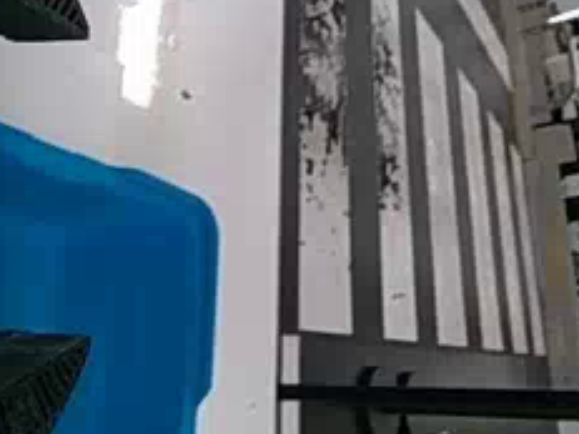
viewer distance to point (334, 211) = 89.1 in
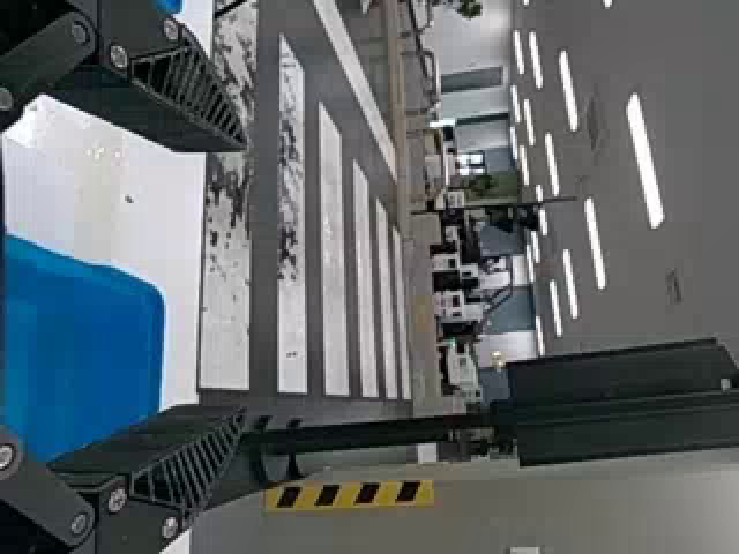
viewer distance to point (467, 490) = 83.5 in
